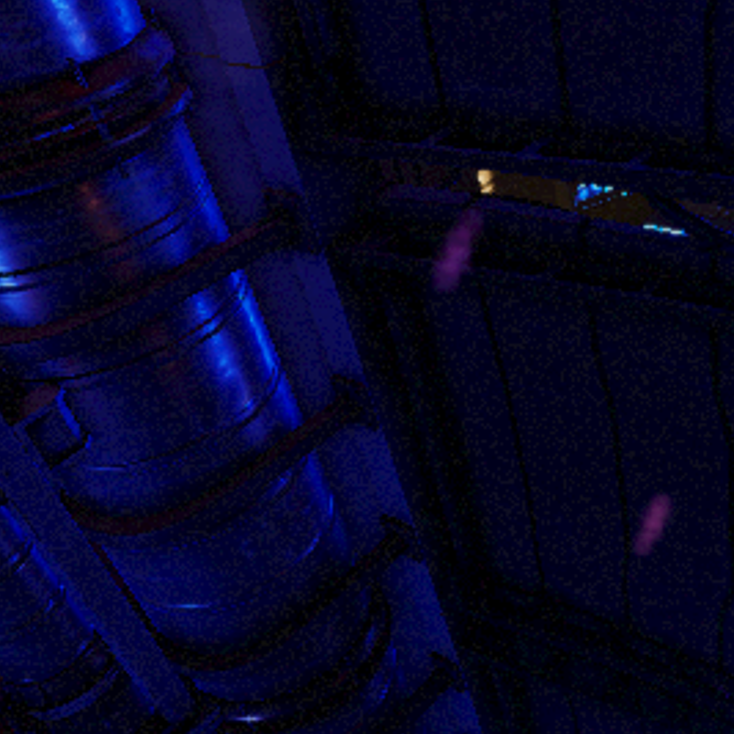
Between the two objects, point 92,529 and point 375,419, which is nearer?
point 92,529

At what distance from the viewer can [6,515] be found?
21.2 ft

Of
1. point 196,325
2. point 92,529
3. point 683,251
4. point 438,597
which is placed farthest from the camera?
point 438,597

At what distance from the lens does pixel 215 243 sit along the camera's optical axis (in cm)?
602

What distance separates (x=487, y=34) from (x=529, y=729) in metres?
7.52

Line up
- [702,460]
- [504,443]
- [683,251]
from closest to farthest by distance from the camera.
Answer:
[683,251]
[702,460]
[504,443]

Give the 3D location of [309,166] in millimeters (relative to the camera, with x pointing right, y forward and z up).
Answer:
(-301, 5806, 1244)

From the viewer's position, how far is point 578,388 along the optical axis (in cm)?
585

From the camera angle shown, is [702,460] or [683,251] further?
[702,460]

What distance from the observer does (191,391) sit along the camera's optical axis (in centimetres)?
605

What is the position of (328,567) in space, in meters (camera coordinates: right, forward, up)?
(-0.26, 7.39, -1.66)

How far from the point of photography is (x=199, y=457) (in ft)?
20.6

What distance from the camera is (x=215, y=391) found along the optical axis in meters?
6.17

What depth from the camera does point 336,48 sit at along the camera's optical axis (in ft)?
17.6

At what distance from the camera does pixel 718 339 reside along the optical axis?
15.7 feet

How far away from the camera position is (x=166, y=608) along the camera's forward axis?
712 cm

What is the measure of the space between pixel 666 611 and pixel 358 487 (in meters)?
2.89

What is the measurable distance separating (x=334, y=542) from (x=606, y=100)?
438cm

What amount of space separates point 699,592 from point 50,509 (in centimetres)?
433

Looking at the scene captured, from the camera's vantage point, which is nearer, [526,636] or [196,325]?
[196,325]

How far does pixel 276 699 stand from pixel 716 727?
12.4 feet

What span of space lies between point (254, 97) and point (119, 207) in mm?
1031

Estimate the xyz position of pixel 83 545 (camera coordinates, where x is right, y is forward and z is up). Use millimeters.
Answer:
(-1559, 5558, -1052)
